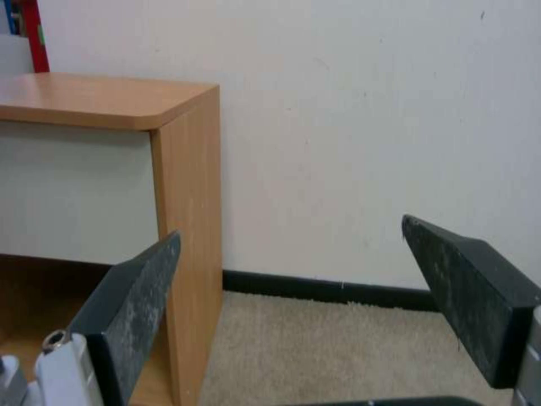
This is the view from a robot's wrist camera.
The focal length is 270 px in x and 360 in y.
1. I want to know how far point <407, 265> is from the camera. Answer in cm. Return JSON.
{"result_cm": 81.8}
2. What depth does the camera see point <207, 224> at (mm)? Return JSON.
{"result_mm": 585}
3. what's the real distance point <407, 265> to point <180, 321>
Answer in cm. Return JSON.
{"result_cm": 66.6}
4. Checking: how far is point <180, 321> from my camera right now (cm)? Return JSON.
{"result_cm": 44.3}
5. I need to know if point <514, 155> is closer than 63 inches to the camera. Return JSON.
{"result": true}
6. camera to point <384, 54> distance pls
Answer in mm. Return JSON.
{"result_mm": 635}
